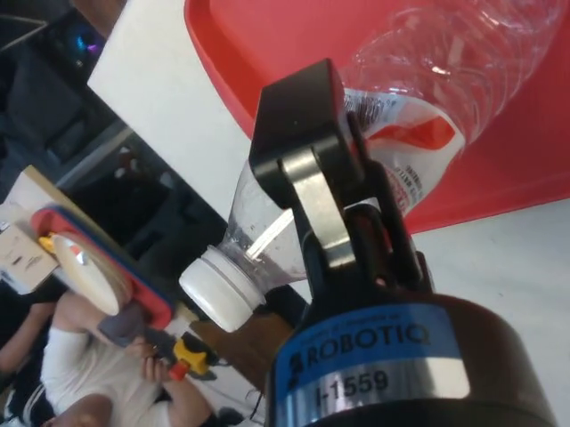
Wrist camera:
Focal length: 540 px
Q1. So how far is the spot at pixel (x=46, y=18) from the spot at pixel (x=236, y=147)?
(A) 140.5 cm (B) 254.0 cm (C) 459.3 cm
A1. A

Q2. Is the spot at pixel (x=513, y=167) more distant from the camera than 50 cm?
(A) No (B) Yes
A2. A

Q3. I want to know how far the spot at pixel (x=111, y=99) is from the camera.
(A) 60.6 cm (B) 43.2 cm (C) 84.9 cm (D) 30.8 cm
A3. A

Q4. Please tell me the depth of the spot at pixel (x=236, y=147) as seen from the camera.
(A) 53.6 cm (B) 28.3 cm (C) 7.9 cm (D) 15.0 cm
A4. A

